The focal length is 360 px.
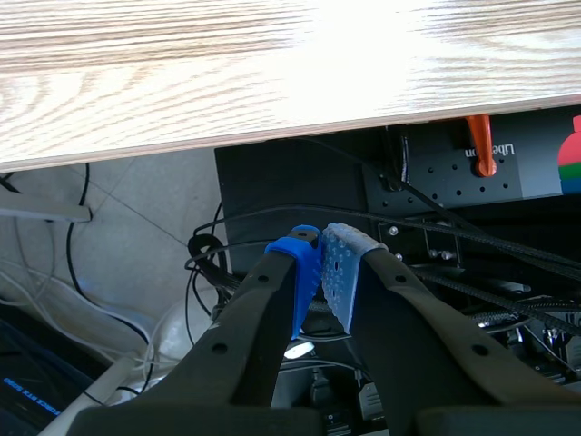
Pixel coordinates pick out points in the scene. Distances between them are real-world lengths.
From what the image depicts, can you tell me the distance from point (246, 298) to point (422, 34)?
0.161m

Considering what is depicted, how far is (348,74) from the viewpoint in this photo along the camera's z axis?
0.547 feet

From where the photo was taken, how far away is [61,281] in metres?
0.728

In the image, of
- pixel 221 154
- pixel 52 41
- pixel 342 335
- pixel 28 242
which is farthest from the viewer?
pixel 28 242

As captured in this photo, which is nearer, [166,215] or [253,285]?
[253,285]

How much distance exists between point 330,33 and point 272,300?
13.7cm

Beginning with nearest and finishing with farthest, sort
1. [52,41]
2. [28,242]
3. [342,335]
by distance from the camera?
1. [52,41]
2. [342,335]
3. [28,242]

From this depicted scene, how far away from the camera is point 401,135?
366 mm

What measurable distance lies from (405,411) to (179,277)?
2.422ft

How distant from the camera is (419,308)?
0.078m

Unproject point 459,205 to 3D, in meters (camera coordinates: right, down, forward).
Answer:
(0.187, -0.022, 0.399)

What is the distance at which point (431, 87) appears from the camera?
17.2 centimetres

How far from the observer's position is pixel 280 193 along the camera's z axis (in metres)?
0.377

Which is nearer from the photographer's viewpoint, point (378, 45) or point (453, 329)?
point (453, 329)

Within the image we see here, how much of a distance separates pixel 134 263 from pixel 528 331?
698 millimetres

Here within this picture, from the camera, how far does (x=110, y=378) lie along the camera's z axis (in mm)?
674

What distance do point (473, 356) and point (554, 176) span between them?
17.87 inches

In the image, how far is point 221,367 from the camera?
6.2cm

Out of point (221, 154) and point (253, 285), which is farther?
point (221, 154)

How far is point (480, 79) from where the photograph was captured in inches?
6.94

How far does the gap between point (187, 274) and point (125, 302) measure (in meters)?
0.140

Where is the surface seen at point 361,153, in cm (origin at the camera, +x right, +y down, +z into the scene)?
(7.4, -7.9, 38.7)

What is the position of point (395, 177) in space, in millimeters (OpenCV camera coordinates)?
(108, -51, 376)
